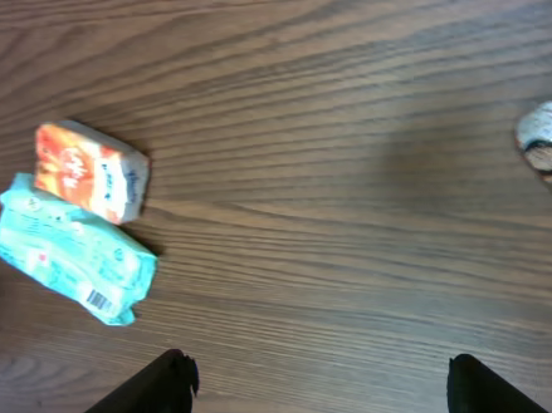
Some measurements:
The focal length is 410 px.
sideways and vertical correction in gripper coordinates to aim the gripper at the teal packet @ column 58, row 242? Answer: Move the gripper 20.3 centimeters left and 6.6 centimeters down.
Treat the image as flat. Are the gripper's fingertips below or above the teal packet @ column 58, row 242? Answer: In the image, the gripper's fingertips are below the teal packet @ column 58, row 242.
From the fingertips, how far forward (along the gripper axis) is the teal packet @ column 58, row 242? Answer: About 19.4 centimeters, forward only.
